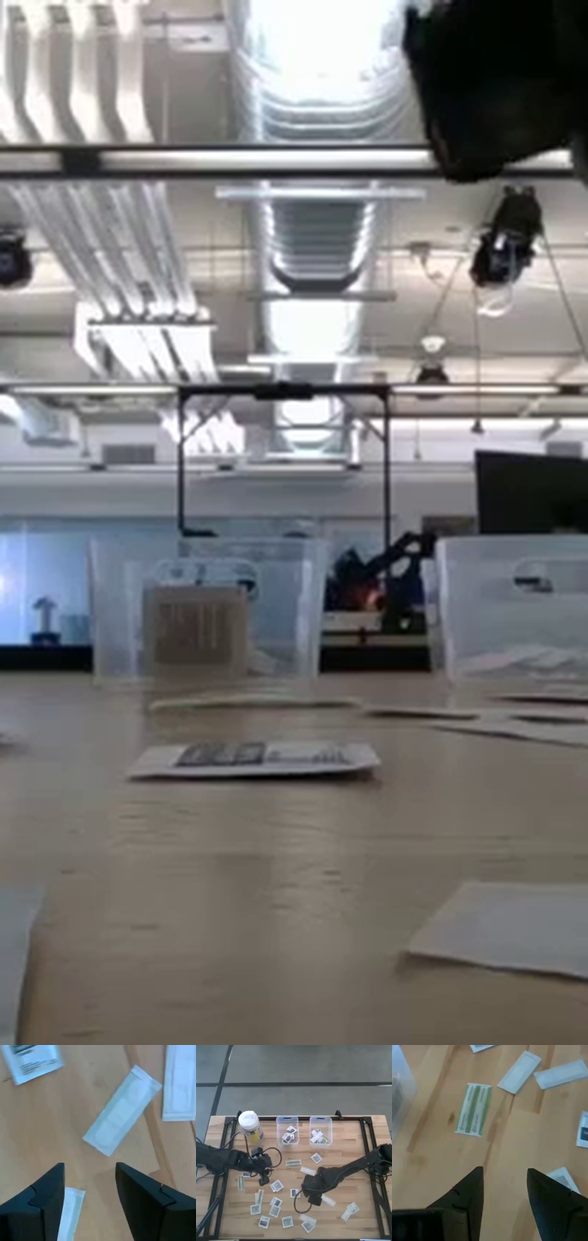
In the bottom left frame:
(1) How far to go forward till I'm level with the white strip seen at [122, 1110]? [cm]
Solution: Something like 8.3 cm.
(2) For the gripper to line up with the white strip seen at [122, 1110], what vertical move in the gripper's own frame is needed? [cm]
Solution: Roughly 2.3 cm up.
(3) Q: lateral offset of the white strip seen at [122, 1110] from the end effector's fingertips. [cm]
Solution: About 3.4 cm to the right, I think.
